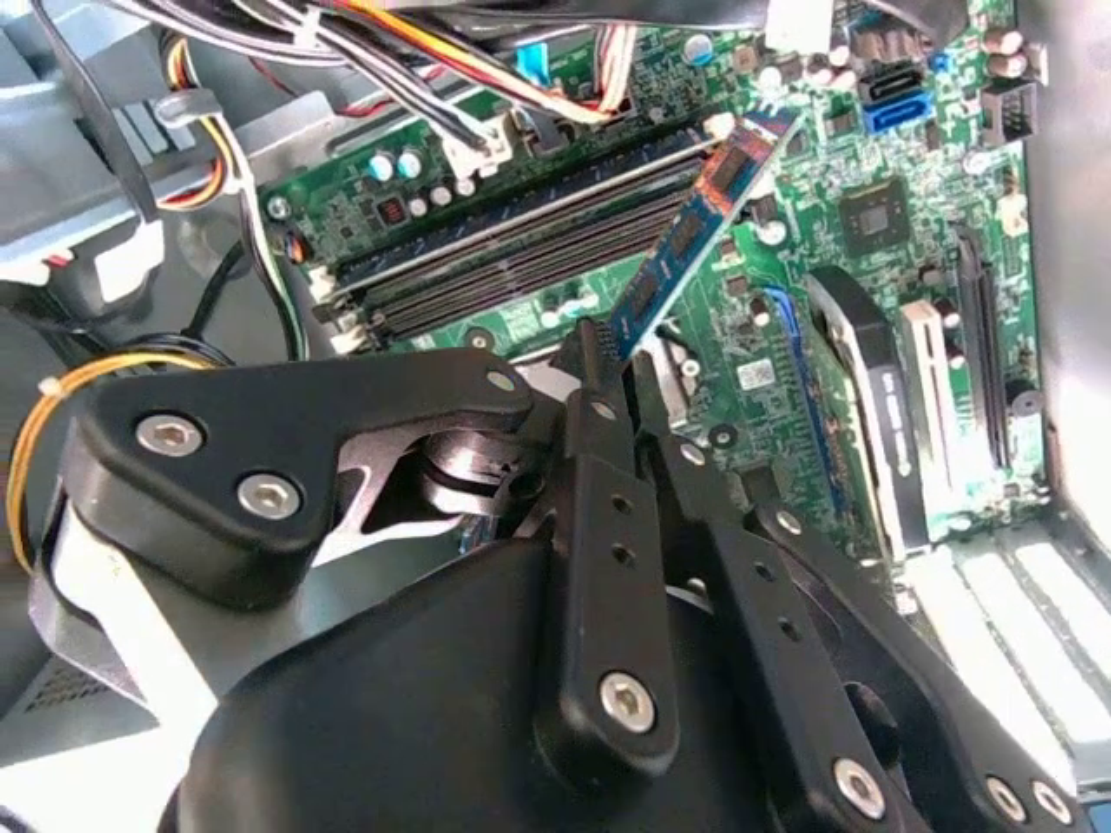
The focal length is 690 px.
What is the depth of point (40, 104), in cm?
16.6
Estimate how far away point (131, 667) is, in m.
0.073
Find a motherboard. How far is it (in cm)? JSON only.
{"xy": [868, 191], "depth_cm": 22.8}
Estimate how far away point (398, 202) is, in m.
0.232
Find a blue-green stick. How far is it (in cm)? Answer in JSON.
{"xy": [703, 216], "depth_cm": 15.2}
